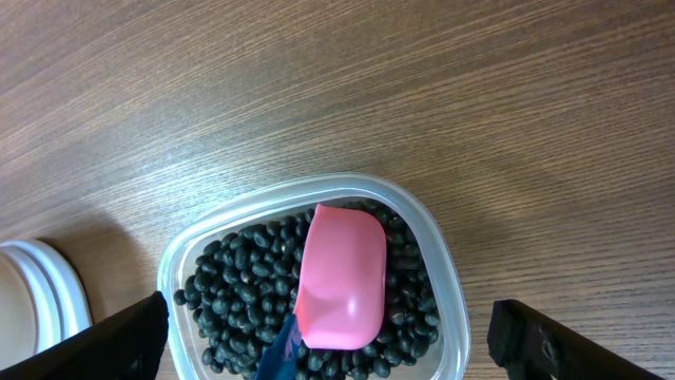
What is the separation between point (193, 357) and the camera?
0.199 metres

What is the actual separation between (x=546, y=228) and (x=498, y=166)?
1.73 inches

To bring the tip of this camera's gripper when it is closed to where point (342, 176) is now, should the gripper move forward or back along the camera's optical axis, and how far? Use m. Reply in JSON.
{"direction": "forward", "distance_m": 0.065}

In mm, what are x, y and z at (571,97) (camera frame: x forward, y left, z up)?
(186, -130, 50)

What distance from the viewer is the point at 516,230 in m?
0.198

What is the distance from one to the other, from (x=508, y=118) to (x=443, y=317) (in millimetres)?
122

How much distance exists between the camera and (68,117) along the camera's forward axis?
0.327 m

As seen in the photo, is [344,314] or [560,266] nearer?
[344,314]

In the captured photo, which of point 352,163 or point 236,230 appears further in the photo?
point 352,163

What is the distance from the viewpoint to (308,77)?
239 mm

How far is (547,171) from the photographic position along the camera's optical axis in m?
0.191

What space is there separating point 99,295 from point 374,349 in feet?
0.938

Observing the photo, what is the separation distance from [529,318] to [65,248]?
40.5 cm

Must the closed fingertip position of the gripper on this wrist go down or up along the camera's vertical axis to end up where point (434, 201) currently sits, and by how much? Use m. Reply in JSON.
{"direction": "up", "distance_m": 0.027}

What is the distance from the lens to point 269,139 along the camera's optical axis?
252 mm

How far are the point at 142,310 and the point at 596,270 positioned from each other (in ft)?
0.710

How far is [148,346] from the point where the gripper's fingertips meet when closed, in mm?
48

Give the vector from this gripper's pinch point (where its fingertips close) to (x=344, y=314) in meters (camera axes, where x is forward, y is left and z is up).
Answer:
(0.061, -0.005, -0.022)

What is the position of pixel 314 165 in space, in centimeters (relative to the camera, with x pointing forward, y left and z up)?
(24.0, 1.4, 1.7)

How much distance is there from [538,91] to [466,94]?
0.125 feet

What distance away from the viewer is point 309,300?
155 mm

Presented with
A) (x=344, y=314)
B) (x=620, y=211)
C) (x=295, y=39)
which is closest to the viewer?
(x=344, y=314)

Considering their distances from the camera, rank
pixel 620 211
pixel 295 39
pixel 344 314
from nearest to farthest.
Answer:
pixel 344 314 < pixel 620 211 < pixel 295 39

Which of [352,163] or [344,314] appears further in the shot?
[352,163]

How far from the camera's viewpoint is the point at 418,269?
0.179 meters

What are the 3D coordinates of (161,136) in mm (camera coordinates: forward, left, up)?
(288, 145, 44)

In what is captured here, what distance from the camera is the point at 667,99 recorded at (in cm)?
17.2
